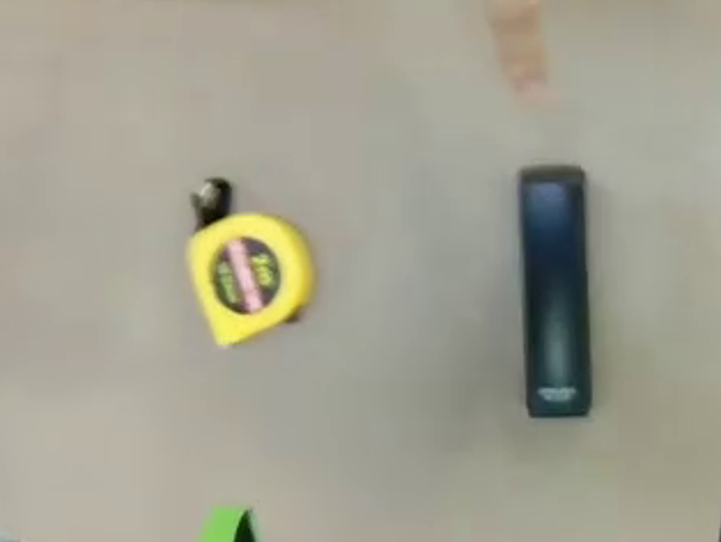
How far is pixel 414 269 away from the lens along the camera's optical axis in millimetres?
439

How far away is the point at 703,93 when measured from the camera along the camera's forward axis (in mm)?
376

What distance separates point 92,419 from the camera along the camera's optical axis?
1.735 ft

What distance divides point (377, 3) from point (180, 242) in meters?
0.178

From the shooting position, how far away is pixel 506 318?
0.421 m

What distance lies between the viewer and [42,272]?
0.533 meters

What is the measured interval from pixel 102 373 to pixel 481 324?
251 mm

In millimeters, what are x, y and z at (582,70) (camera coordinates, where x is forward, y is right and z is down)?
(397, 108, -100)

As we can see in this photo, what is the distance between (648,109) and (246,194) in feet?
0.730

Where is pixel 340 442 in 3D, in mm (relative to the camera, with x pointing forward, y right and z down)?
(463, -12, 95)

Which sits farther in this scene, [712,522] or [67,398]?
[67,398]

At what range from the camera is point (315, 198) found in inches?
17.94

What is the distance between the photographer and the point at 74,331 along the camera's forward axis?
0.528m

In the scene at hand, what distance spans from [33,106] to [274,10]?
18.6 cm

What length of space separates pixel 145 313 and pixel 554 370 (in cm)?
25.9

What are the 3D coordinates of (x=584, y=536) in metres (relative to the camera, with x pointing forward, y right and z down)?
(0.416, 0.115, 0.141)

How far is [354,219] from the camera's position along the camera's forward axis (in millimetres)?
449

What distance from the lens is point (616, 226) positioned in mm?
398

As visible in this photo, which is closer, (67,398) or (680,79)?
(680,79)

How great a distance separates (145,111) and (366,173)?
0.487 ft
